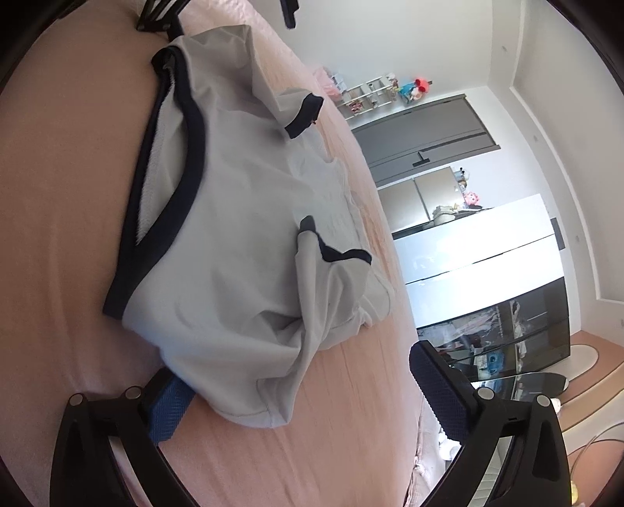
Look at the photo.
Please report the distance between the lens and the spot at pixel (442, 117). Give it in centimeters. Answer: Around 220.2 cm
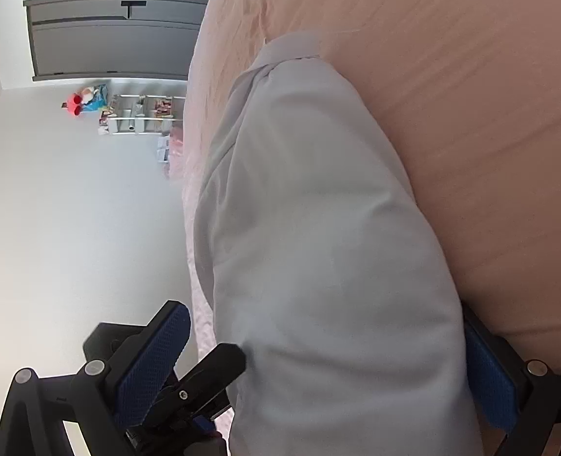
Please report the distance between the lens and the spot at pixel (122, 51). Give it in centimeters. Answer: Around 209.1 cm
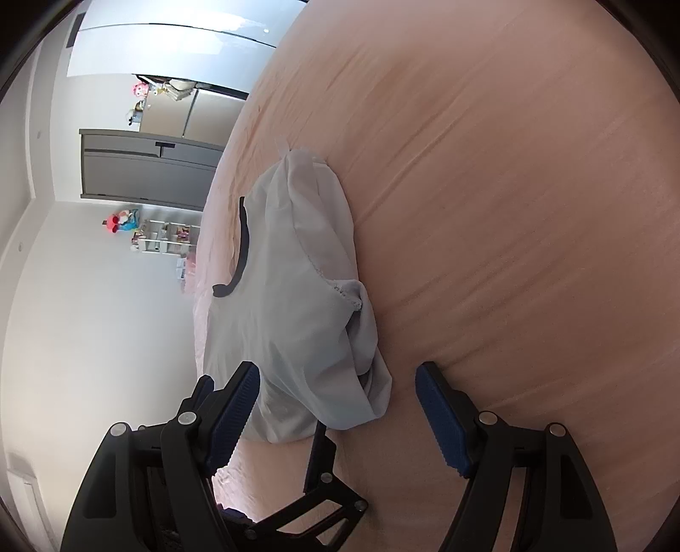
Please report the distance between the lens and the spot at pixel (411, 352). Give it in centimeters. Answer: Around 12.8 cm
